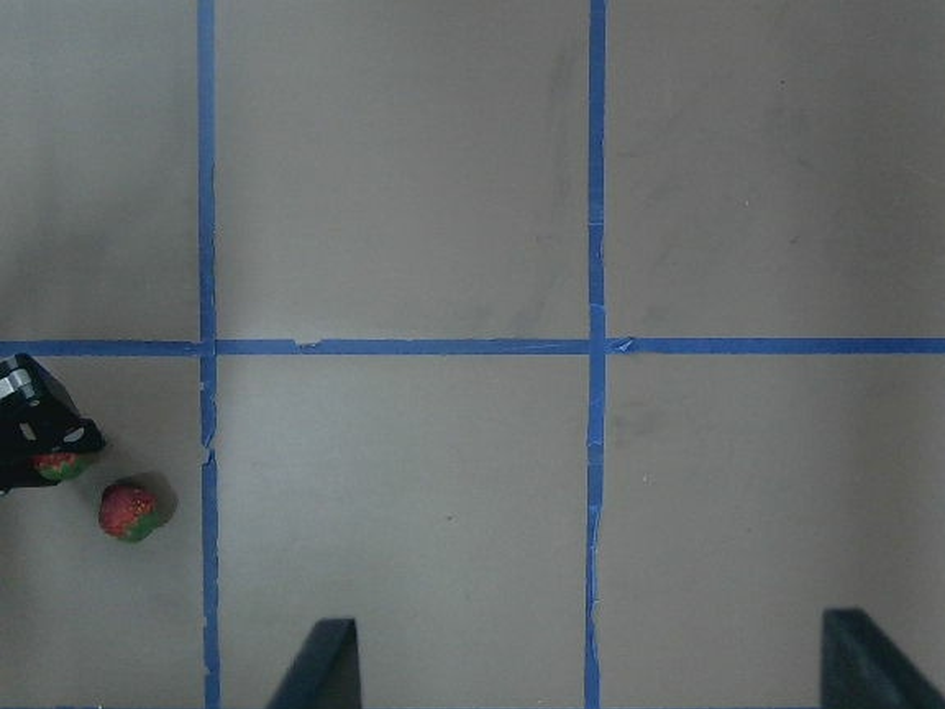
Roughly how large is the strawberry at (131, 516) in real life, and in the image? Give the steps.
True size ≈ 3.3 cm
Edges: (131, 484), (131, 540)
Size in the image = 540 - 484 = 56 px
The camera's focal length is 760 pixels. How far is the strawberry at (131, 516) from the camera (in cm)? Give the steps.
Distance from the camera = focal length × true size / size in the image = 760 × 3.3 / 56 = 44.8 cm
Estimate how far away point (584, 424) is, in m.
0.479
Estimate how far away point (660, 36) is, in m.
0.467
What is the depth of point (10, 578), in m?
0.481
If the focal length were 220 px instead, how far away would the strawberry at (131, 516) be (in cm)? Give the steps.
Distance from the camera = focal length × true size / size in the image = 220 × 3.3 / 56 = 13.0 cm
